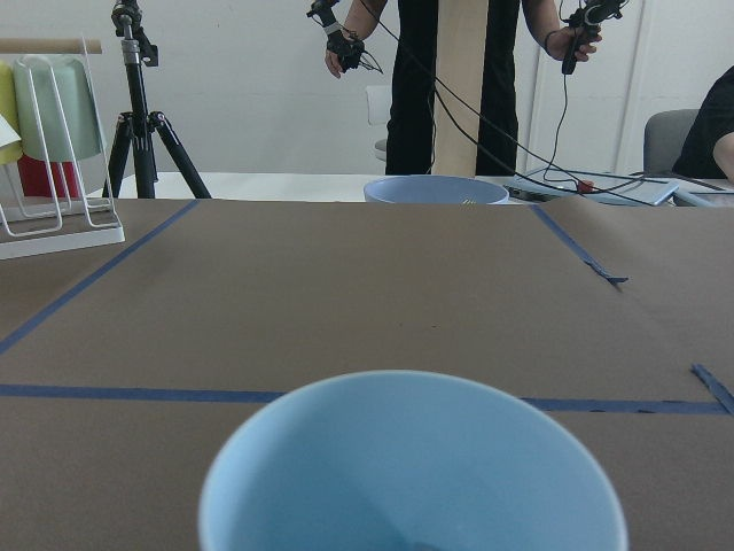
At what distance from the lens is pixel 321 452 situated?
0.130 meters

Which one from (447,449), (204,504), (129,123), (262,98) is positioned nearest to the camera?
(204,504)

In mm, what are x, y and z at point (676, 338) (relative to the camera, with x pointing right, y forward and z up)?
(194, 334, -37)

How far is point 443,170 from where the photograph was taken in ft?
3.927

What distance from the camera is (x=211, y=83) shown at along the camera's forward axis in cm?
229.0

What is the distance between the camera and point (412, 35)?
1242mm

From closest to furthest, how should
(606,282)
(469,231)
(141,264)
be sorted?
(606,282)
(141,264)
(469,231)

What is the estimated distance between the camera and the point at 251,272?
43.1cm

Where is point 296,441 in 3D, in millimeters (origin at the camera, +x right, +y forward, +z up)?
(-17, 126, -38)

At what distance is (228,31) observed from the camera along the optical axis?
221.6 centimetres

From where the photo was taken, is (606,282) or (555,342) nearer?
(555,342)

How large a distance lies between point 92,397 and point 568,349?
0.875ft

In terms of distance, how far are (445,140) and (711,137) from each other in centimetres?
69.9

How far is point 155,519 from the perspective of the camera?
0.660 feet

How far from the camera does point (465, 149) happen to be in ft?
3.860

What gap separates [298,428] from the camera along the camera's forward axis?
12.6cm

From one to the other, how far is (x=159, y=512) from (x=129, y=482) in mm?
23

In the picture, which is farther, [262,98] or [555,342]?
[262,98]

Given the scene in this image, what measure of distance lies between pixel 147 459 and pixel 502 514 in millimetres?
165

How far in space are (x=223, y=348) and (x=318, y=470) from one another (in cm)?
20.4

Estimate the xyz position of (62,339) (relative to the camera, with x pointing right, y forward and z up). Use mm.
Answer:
(-187, 327, -37)

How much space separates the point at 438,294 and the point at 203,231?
0.853ft

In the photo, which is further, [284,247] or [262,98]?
[262,98]
